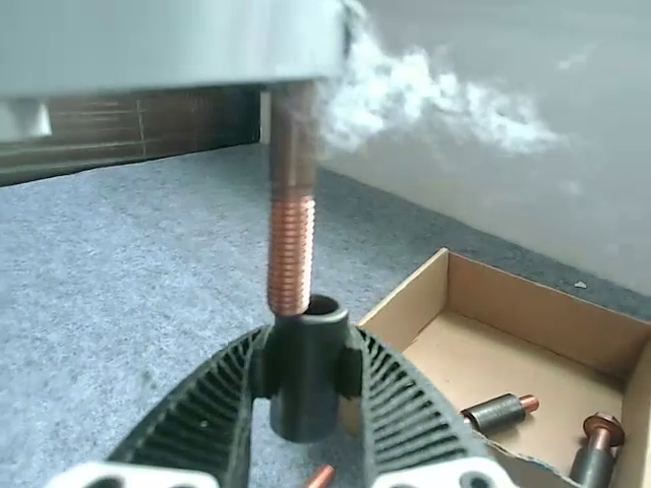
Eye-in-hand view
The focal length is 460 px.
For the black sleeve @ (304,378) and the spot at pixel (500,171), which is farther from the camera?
spot at pixel (500,171)

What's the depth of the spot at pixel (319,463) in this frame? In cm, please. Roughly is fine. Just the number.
24

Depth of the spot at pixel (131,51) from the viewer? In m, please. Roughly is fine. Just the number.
0.06

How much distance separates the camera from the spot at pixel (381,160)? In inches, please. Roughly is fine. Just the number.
23

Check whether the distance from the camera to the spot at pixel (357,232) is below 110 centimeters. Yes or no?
yes

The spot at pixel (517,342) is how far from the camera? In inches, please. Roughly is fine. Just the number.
13

